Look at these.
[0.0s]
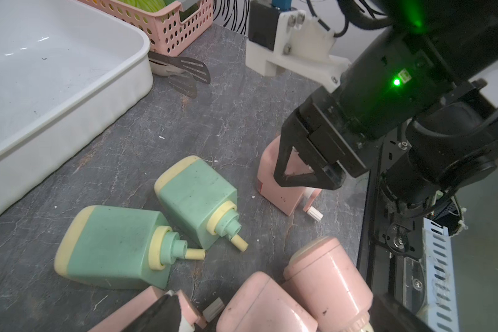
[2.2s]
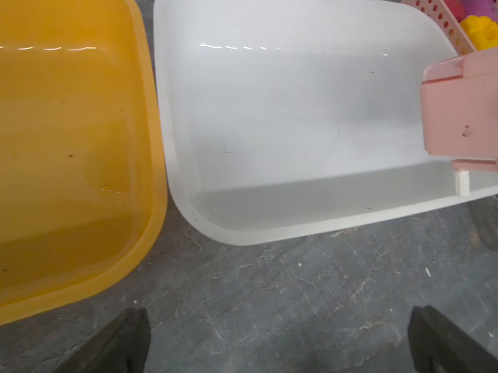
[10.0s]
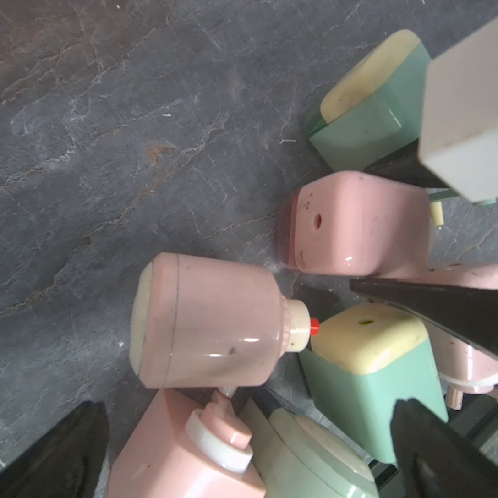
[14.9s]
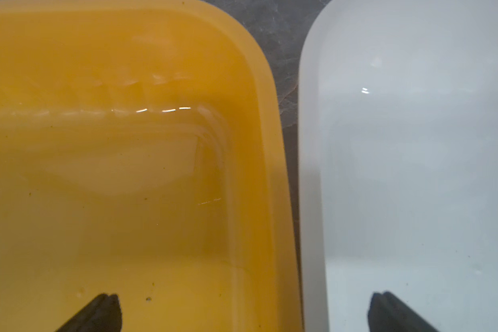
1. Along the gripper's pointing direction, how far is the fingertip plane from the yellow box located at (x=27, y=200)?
7.3 cm
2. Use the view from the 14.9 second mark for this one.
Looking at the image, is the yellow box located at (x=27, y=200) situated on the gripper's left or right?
left
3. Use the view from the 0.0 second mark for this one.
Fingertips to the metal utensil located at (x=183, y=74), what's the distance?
37.5 cm
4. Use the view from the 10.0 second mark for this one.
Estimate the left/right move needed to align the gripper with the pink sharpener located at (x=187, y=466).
2.5 cm left
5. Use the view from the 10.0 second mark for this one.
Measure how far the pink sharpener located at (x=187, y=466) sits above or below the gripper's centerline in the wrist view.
4.9 cm down
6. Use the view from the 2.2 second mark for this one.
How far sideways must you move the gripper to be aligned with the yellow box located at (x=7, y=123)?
22.6 cm left
